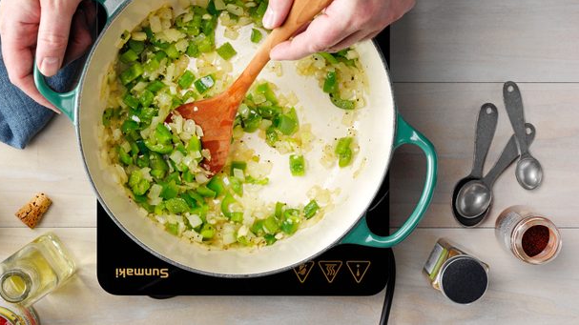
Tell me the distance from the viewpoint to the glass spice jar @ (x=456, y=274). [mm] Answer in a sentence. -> Along the camera's viewing axis, the glass spice jar @ (x=456, y=274) is 921 millimetres out.
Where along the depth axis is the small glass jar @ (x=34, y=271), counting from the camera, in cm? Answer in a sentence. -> Along the camera's viewing axis, the small glass jar @ (x=34, y=271) is 92.4 centimetres out.
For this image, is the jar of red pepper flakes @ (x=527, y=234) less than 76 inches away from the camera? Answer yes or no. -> Yes
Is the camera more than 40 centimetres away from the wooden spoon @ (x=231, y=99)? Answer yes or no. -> Yes
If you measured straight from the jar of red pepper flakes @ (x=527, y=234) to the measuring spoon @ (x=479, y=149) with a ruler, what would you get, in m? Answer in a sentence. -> The distance separating the jar of red pepper flakes @ (x=527, y=234) and the measuring spoon @ (x=479, y=149) is roughly 0.095 metres.
